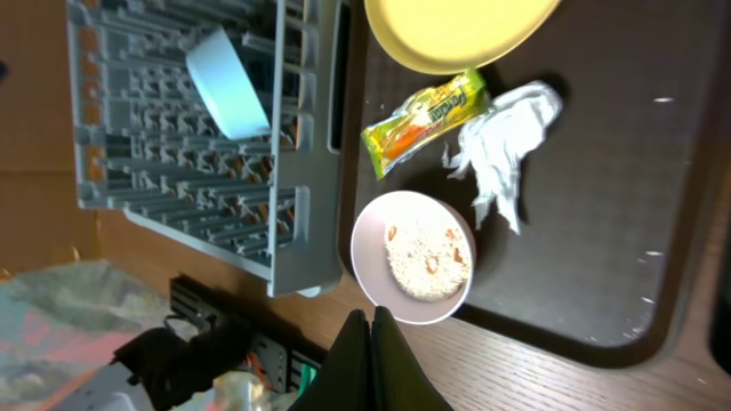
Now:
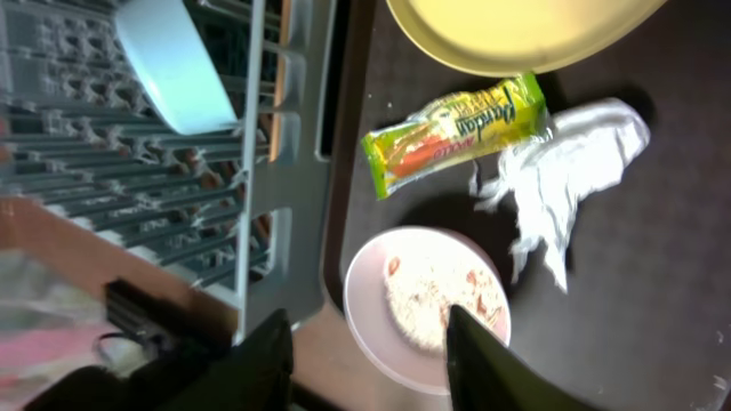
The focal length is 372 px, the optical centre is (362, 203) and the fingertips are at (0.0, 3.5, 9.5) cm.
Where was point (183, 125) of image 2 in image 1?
[231, 130]
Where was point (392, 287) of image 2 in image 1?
[391, 249]
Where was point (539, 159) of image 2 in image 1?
[481, 128]
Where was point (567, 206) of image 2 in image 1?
[507, 163]
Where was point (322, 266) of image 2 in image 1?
[337, 241]
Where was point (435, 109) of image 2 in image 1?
[411, 103]
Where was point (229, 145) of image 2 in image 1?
[264, 144]
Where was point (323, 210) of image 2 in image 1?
[337, 193]
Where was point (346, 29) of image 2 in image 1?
[347, 53]
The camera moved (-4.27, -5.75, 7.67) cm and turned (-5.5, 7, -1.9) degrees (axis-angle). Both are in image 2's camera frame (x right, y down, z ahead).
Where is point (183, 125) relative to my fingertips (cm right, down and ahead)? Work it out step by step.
Same point in image 1: (231, 130)
Lens distortion: small
Corrected for the turn = (231, 130) rotated by (5.5, -7, 1.9) degrees = (177, 82)
Shift in y = 82 - 125 = -43 px
Pixels from centre = 82 - 203 = -121 px
Depth = (focal length × move down - pixels from centre × move ahead) / shift = (372 × (-5.75) - (-121) × 7.67) / (-43) = (-2139 - (-928.07)) / (-43) = -1210.93 / (-43) = 28.2 cm
Right of the camera = (x - centre x) × depth / focal length = (183 - 362) × 28.2 / 372 = -13.6 cm
Down from the camera = (y - centre y) × depth / focal length = (125 - 203) × 28.2 / 372 = -5.9 cm
From the fingertips = (right, down, depth) - fingertips = (-13.6, -5.9, 28.2) - (0.0, 3.5, 9.5) = (-13.6, -9.4, 18.7) cm
Is that point where the fingertips would close? no
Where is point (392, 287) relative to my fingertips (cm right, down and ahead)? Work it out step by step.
Same point in image 1: (391, 249)
Lens distortion: small
Corrected for the turn = (391, 249) rotated by (5.5, -7, 1.9) degrees = (344, 213)
Shift in y = 213 - 287 = -74 px
Pixels from centre = 213 - 203 = 10 px
Depth = (focal length × move down - pixels from centre × move ahead) / shift = (372 × (-5.75) - 10 × 7.67) / (-74) = (-2139 - 76.7) / (-74) = -2215.7 / (-74) = 29.9 cm
Right of the camera = (x - centre x) × depth / focal length = (392 - 362) × 29.9 / 372 = 2.4 cm
Down from the camera = (y - centre y) × depth / focal length = (287 - 203) × 29.9 / 372 = 6.8 cm
From the fingertips = (right, down, depth) - fingertips = (2.4, 6.8, 29.9) - (0.0, 3.5, 9.5) = (2.4, 3.3, 20.4) cm
Is that point where the fingertips would close? no
